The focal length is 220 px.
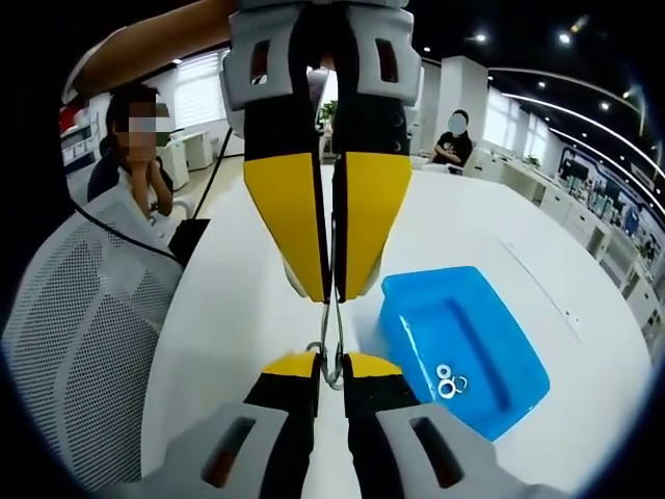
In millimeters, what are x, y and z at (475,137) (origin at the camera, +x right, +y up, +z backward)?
(2828, 2363, -3314)

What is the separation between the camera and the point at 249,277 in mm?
262

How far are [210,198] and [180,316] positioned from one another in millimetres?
2621

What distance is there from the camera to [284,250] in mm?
66

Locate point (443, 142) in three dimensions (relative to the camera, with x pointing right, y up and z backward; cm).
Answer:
(117.5, 121.7, -196.5)

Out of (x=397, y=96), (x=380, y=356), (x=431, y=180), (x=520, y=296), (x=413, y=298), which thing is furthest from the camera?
(x=431, y=180)

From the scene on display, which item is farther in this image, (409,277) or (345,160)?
(409,277)

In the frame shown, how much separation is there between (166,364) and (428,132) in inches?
193.95

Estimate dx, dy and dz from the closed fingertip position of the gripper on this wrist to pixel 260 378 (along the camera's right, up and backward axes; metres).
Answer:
(-0.034, 0.012, 0.051)

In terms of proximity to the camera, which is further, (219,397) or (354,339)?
(354,339)

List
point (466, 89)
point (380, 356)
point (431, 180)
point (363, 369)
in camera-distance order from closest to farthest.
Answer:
point (363, 369), point (380, 356), point (431, 180), point (466, 89)

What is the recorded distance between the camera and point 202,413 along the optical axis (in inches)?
4.85

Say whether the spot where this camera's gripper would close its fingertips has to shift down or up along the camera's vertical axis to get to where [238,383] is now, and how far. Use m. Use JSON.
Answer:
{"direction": "down", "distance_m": 0.049}

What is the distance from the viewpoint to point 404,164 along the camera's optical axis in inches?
2.45

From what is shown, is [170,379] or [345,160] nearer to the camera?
[345,160]

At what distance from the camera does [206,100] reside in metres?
2.99

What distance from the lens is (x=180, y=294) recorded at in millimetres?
224

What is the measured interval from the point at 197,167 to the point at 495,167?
16.174 feet

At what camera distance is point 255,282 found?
0.838 feet

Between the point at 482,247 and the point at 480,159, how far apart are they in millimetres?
3679

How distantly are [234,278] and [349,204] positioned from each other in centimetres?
23.8

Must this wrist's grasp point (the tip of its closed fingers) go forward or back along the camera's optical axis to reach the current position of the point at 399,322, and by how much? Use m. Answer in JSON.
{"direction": "forward", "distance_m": 0.040}

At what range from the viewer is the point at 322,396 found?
0.505ft

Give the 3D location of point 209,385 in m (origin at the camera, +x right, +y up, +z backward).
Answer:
(-0.111, -0.115, -0.147)

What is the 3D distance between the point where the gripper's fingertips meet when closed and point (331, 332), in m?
0.08

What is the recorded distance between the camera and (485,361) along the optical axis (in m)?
0.17

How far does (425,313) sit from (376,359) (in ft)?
0.51
